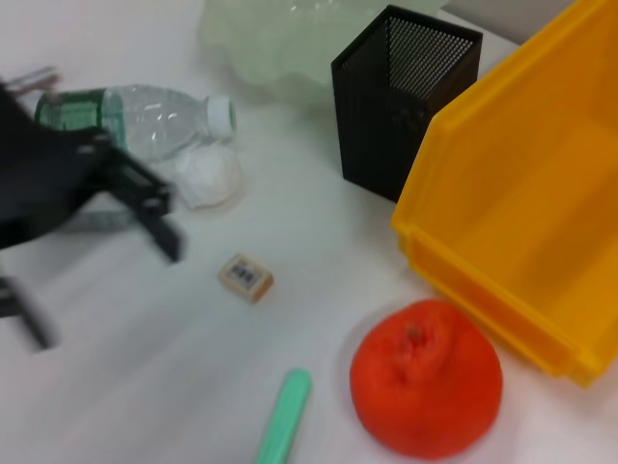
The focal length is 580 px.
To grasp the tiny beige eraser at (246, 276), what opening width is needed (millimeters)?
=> 37 millimeters
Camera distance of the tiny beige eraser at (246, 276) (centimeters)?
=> 40.4 centimeters
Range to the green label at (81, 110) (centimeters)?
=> 45.5 centimeters
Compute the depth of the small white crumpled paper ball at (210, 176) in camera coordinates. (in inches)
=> 16.9 inches
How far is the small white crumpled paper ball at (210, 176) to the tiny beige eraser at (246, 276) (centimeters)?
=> 8.2 centimeters
